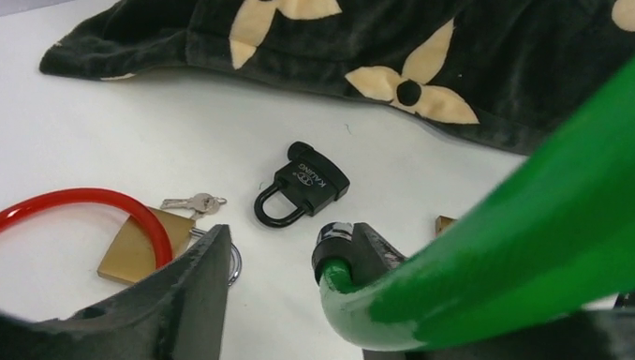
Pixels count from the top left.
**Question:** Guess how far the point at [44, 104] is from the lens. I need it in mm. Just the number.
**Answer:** 396

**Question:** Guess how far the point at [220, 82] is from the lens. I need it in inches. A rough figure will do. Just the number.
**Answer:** 19

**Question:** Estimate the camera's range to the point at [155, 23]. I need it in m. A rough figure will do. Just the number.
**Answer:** 0.43

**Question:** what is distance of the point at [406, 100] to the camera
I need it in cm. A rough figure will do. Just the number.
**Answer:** 49

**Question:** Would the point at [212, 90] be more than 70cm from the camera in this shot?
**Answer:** No.

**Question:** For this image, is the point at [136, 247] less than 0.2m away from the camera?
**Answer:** No.

